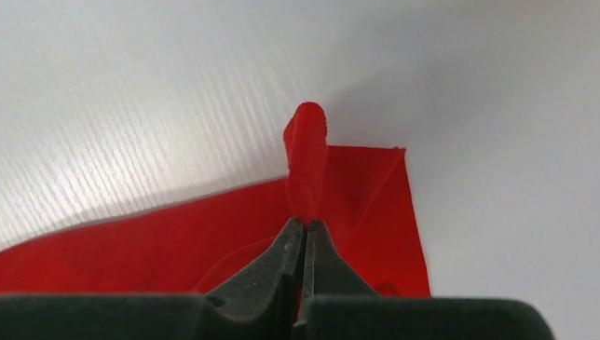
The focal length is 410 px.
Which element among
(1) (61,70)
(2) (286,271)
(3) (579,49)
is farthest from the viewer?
(3) (579,49)

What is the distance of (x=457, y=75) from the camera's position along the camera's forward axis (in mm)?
215

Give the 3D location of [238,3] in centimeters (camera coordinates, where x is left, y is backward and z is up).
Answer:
(3.0, -20.1, 8.2)

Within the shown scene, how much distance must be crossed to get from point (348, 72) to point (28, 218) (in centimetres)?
17.6

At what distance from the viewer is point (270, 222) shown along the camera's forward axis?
21.1cm

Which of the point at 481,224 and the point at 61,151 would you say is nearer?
the point at 61,151

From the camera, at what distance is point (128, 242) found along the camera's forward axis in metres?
0.207

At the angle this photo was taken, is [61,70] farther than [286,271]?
Yes

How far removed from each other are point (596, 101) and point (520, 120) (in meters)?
0.049

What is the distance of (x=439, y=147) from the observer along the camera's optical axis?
219 mm

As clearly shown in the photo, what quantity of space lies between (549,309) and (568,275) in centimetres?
2.4

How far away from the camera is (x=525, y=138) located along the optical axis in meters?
0.223

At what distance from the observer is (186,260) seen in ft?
0.685

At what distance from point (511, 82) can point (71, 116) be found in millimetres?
230

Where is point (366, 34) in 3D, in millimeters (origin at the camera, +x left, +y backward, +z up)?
(-35, -208, 70)

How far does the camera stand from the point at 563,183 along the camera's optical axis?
0.749 ft

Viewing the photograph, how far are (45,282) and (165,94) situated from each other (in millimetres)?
111

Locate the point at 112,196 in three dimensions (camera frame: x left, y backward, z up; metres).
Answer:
(0.094, -0.207, -0.013)

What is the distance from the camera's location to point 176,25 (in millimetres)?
200

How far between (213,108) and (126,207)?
0.219 ft

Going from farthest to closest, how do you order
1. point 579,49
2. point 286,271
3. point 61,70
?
point 579,49, point 61,70, point 286,271

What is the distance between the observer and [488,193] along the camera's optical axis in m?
0.225
